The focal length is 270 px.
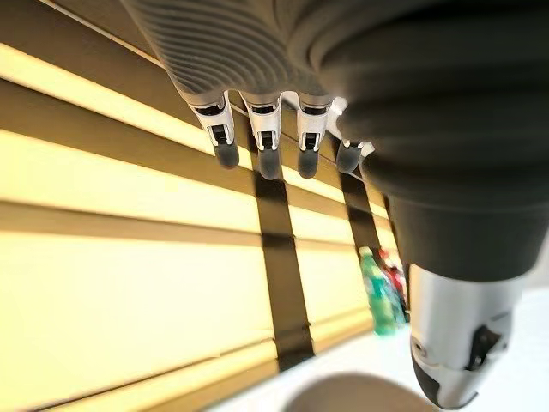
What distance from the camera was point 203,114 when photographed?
13.4 centimetres

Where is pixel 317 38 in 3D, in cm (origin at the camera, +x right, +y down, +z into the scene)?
(0.8, -4.1, 6.1)

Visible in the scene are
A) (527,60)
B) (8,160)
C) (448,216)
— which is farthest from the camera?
(8,160)

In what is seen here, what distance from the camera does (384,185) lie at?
7.4 cm

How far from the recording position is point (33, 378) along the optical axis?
23.3cm

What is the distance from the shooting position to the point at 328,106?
155mm

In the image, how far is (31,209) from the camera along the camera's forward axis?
9.88 inches

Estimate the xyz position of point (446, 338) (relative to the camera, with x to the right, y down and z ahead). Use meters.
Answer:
(0.063, 0.045, 0.103)

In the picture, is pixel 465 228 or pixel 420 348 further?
pixel 420 348

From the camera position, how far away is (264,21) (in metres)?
0.066

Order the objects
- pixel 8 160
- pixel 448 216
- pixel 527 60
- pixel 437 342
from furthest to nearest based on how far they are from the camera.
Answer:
1. pixel 8 160
2. pixel 437 342
3. pixel 448 216
4. pixel 527 60

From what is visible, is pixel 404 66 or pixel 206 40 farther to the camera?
pixel 206 40

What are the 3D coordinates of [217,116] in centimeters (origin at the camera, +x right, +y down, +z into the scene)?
(-3.1, -5.2, 13.4)

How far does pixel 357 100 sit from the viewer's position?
65 millimetres

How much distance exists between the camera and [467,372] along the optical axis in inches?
4.51

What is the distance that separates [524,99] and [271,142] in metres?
0.136

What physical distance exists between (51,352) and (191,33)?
0.305m

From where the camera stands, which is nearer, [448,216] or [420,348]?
[448,216]

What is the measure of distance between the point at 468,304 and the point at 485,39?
77 mm

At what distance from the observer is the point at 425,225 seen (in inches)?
3.05

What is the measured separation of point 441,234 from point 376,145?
33 mm

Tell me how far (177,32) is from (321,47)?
4.1 centimetres
